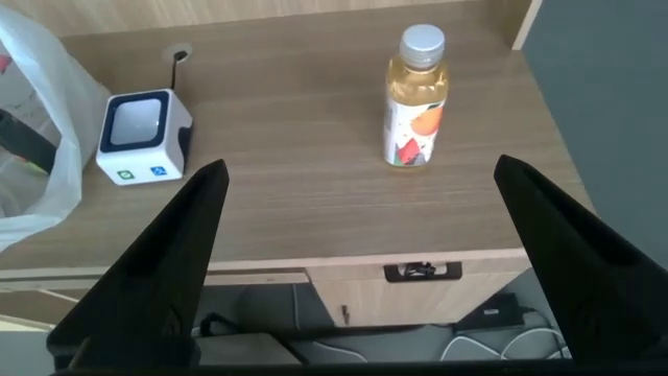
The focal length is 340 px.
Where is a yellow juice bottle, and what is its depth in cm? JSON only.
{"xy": [415, 100], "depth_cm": 33.5}
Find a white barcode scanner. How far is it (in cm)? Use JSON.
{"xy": [144, 136], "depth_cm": 44.4}
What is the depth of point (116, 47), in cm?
65.1
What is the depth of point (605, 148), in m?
1.28
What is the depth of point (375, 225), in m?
0.42
